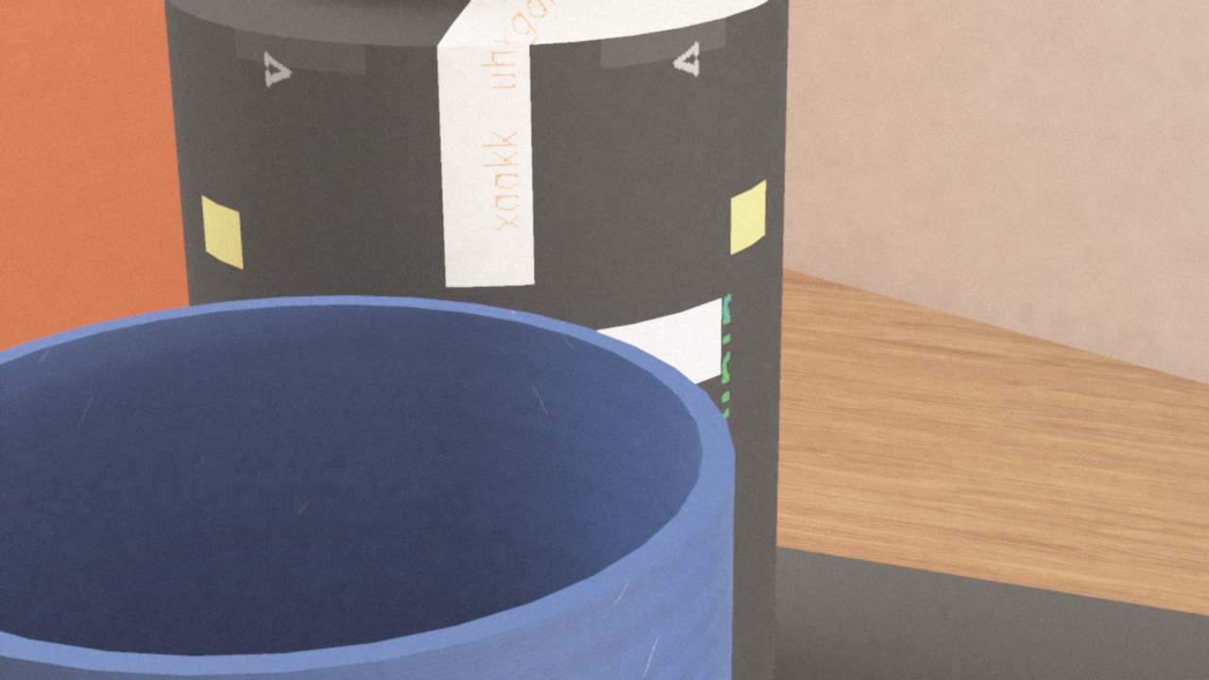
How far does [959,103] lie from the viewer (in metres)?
4.25

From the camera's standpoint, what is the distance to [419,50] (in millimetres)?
269

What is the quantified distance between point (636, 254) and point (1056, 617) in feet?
0.49

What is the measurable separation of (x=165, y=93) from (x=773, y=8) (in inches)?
156.17

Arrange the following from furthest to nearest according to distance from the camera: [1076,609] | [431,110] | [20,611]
[1076,609] → [431,110] → [20,611]

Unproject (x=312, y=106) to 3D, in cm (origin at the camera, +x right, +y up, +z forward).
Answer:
(-3.7, 3.0, 27.6)

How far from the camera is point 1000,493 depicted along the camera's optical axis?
3.60m

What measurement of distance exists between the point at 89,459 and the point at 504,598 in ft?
0.17

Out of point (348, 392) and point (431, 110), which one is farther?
point (431, 110)

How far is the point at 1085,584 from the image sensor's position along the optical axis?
129.64 inches

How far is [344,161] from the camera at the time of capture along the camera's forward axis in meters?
0.28

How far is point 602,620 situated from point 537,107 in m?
0.11

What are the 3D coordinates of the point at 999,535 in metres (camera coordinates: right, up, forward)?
(0.634, -0.313, 3.453)

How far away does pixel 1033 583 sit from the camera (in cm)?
329.7

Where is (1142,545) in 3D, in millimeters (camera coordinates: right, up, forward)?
(854, -326, 3414)

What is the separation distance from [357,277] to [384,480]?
1.48 inches

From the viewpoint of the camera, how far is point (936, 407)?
394.5 cm

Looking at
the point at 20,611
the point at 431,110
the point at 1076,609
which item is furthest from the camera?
the point at 1076,609

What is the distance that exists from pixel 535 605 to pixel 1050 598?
0.24 m

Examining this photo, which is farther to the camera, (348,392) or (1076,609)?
(1076,609)

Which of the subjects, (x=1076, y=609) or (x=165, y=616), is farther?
(x=1076, y=609)

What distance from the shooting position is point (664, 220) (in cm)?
28.5

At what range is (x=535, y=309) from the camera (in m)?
0.28
